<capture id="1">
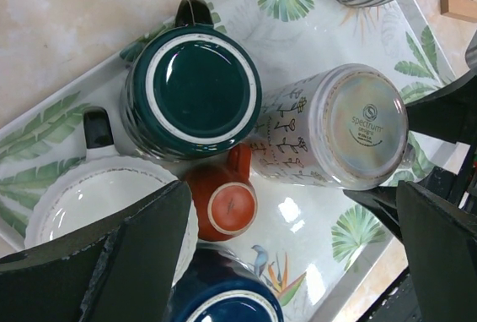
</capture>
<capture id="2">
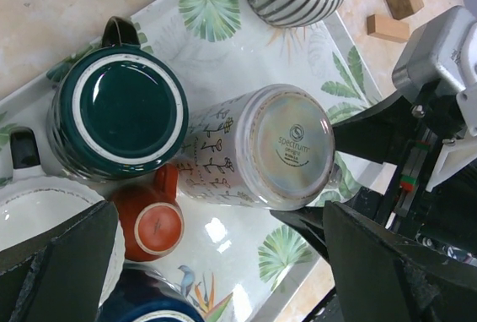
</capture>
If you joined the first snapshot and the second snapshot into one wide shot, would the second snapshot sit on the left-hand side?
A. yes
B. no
B.
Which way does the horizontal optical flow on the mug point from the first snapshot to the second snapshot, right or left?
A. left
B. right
A.
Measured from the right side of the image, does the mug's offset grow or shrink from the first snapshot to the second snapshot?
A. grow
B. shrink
A.
